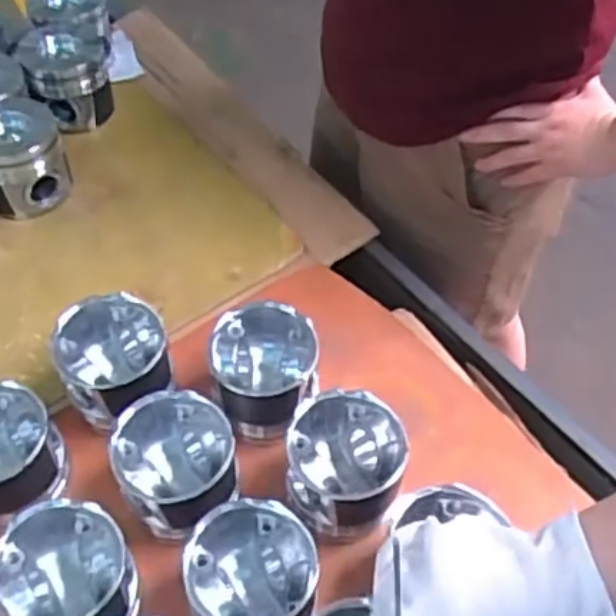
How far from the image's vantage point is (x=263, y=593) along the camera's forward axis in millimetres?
601

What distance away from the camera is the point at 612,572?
1.390 ft

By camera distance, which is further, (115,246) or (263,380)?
(115,246)

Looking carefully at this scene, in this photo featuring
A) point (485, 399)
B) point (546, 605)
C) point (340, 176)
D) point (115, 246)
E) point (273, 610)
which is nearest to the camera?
point (546, 605)

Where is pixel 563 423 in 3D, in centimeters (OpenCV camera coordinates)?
(23.1, 10.4, 72.8)

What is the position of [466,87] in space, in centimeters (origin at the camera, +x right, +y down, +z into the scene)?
(14.2, -19.7, 72.3)

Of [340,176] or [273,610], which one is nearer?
[273,610]

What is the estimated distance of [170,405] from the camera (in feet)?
2.127

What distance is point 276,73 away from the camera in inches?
72.11

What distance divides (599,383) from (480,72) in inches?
44.09

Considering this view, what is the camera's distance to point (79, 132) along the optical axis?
3.085 feet

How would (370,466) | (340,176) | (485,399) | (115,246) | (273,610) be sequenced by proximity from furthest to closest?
(340,176)
(115,246)
(485,399)
(370,466)
(273,610)

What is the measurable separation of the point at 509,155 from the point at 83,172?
455mm

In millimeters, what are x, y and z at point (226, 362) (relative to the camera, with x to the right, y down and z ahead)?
(-68, 45, 675)

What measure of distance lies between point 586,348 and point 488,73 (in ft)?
3.716

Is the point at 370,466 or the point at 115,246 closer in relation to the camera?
the point at 370,466

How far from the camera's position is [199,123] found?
964mm

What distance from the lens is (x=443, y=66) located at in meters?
0.700

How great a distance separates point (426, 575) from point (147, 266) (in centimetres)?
46.0

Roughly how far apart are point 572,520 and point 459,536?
0.064 meters

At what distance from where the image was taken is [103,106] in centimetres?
95.1

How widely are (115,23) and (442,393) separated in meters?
0.676

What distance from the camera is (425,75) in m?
0.712
